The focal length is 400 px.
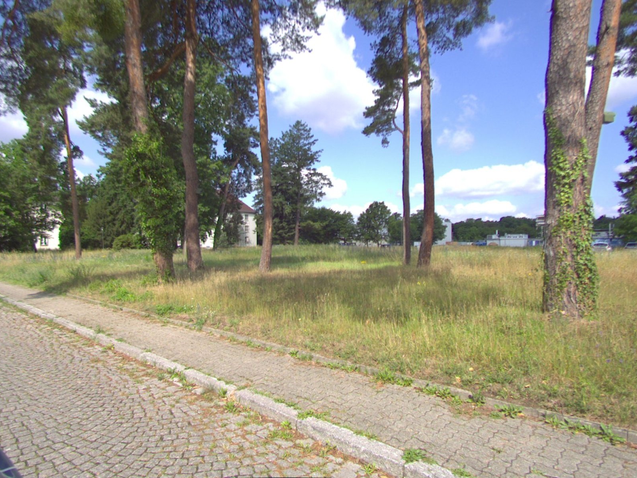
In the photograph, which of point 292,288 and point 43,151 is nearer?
point 292,288

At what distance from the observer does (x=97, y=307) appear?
31.2ft

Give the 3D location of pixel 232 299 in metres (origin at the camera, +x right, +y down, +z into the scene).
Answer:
(-1.87, 1.27, 8.50)

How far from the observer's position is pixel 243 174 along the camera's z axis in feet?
198

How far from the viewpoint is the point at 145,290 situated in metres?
10.00

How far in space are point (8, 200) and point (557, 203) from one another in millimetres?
60227

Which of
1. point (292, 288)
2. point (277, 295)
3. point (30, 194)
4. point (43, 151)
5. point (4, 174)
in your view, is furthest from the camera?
point (30, 194)

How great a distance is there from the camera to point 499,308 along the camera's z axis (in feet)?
23.9

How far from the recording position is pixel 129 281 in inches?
516

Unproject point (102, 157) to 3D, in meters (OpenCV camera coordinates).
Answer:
(-10.27, -3.75, 18.20)

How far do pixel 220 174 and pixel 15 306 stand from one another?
39955 millimetres

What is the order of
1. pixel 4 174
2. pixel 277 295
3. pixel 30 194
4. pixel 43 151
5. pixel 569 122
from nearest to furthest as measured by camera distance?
pixel 569 122
pixel 277 295
pixel 43 151
pixel 4 174
pixel 30 194

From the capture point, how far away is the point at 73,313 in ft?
28.1

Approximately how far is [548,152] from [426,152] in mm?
11765

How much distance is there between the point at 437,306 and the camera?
771 cm

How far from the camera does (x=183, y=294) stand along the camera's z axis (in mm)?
8886

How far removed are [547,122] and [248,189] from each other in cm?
5492

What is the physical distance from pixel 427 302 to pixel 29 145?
116ft

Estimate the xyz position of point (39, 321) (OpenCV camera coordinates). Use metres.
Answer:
(-6.04, 1.73, 8.18)

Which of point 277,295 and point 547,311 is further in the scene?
point 277,295

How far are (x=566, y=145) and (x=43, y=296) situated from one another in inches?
540

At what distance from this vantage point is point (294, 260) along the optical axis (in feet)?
96.4

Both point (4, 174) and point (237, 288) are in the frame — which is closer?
point (237, 288)
